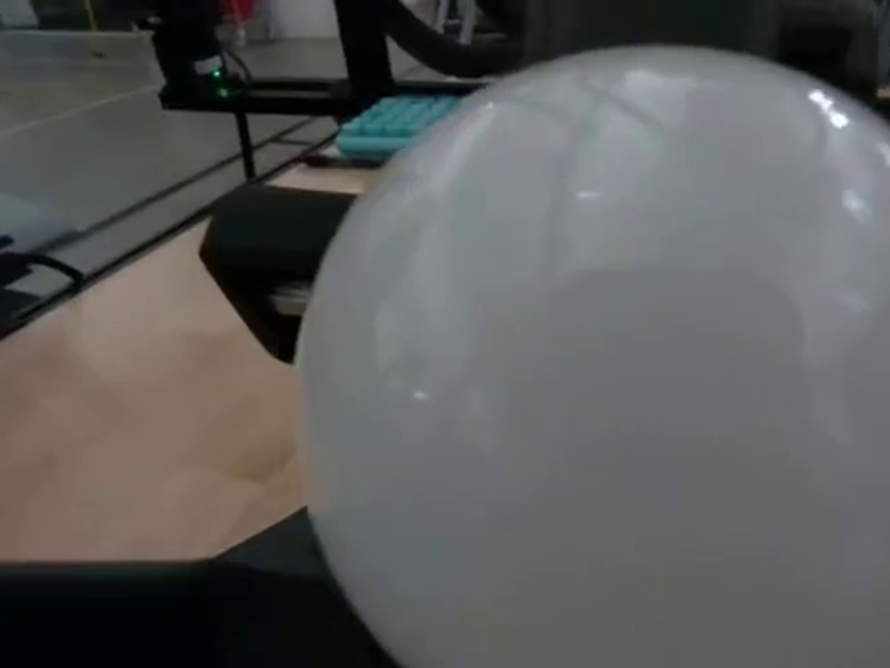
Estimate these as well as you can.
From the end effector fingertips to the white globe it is 59 millimetres.
